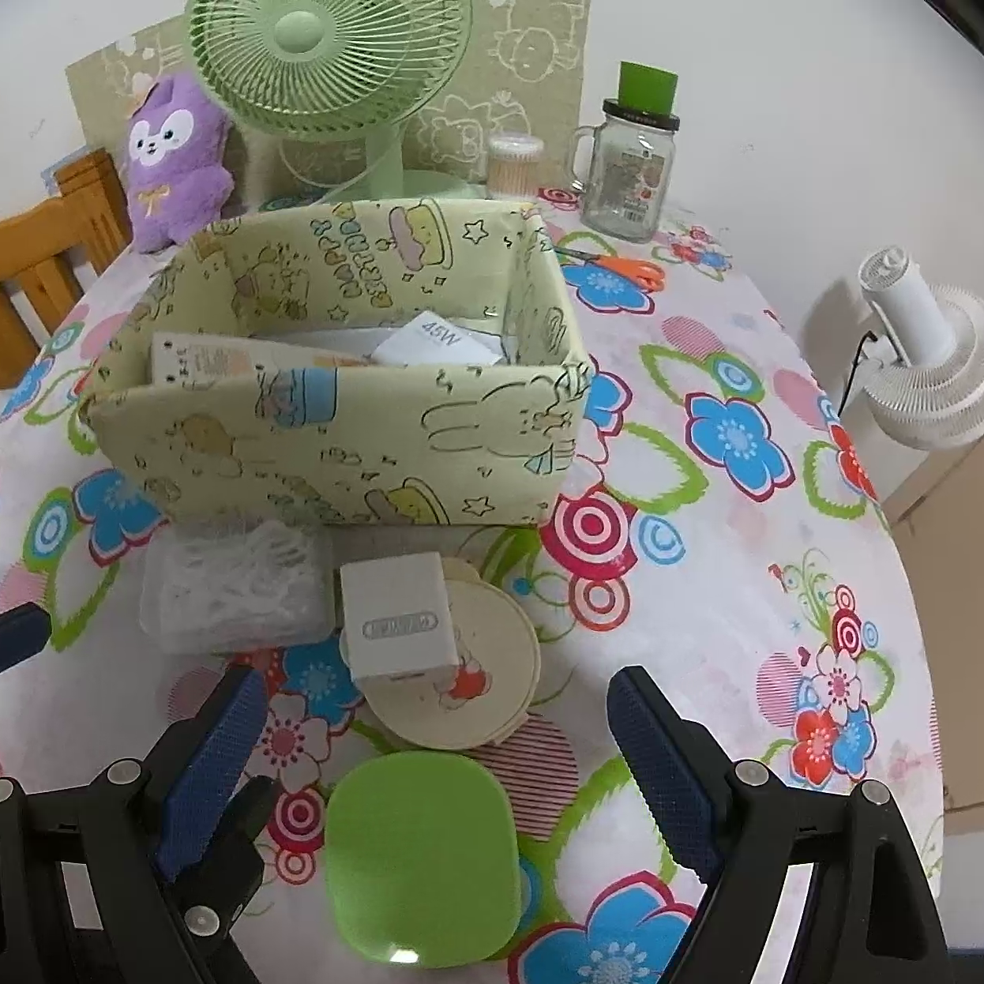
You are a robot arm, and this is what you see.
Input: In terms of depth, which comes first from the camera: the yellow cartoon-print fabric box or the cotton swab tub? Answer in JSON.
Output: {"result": "yellow cartoon-print fabric box"}
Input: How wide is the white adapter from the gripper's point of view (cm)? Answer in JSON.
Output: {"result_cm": 3.9}
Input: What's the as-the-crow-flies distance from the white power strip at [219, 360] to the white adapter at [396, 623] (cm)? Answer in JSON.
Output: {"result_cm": 13.9}
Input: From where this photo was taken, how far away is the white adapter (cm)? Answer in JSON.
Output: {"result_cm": 17.2}
